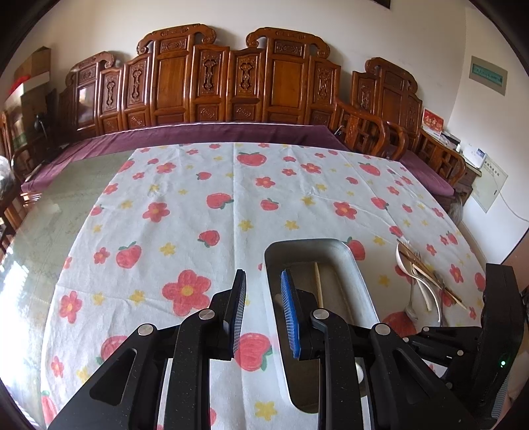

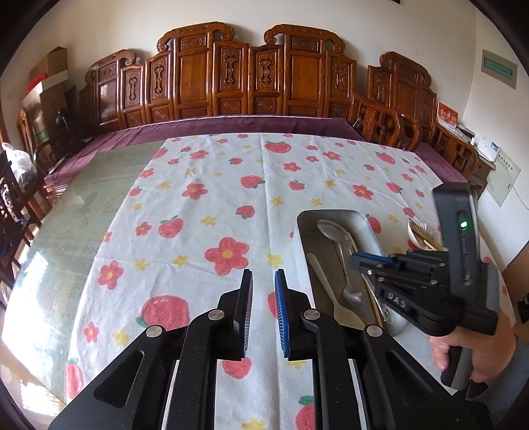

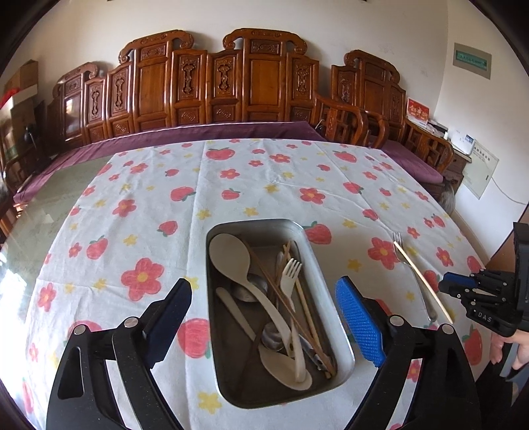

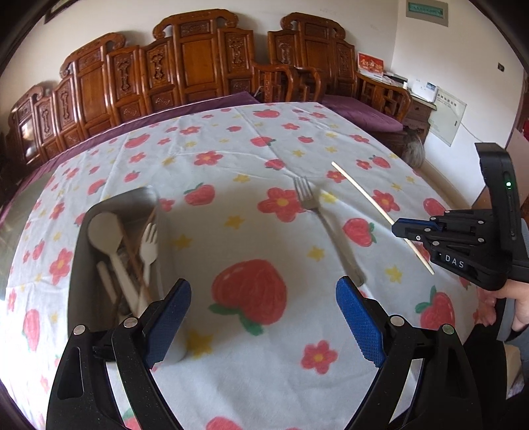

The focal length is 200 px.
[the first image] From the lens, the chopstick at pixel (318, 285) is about 277 millimeters away.
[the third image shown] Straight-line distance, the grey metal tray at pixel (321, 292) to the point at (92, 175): 654 millimeters.
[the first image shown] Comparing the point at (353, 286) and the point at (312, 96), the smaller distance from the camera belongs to the point at (353, 286).
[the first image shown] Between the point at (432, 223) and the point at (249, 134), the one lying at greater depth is the point at (249, 134).
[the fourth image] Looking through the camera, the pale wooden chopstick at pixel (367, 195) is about 295 millimeters away.
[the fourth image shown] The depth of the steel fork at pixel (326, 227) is 261 millimeters.
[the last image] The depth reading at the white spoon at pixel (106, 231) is 212 millimeters.
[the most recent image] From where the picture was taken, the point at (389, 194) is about 314 millimeters away.
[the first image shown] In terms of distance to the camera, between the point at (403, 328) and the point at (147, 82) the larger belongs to the point at (147, 82).
